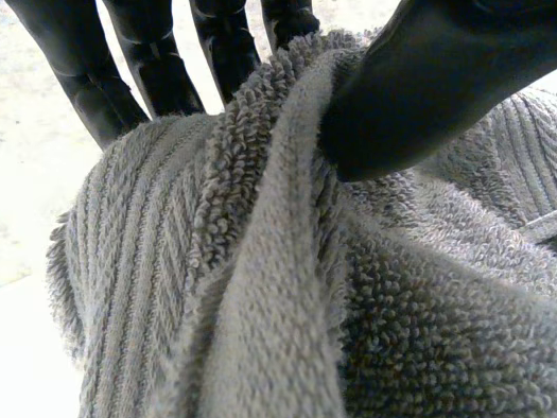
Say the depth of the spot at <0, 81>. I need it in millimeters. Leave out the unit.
571
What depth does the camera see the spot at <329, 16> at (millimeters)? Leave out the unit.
686
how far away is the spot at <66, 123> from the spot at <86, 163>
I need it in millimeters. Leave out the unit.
65
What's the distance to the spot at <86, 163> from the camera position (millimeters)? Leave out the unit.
625
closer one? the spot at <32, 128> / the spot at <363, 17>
spot at <32, 128>
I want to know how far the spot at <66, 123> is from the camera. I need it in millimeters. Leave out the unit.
606
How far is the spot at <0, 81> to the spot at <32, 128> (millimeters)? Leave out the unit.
75
